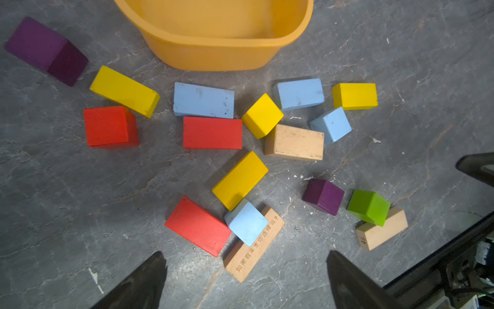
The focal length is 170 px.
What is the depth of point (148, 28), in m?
0.118
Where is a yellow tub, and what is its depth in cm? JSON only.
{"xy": [230, 31], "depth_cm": 19.9}
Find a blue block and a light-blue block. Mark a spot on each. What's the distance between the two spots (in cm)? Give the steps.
Blue block: pixel (332, 123), depth: about 19.8 cm
Light-blue block: pixel (201, 101), depth: about 17.5 cm
Gap in the image plane: about 14.5 cm
Depth gap = 19.8 - 17.5 = 2.3 cm
Total distance = sqrt(gap in the image plane^2 + depth gap^2) = sqrt(14.5^2 + 2.3^2) = 14.7 cm
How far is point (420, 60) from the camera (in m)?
0.287
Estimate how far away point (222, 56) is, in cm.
15.2
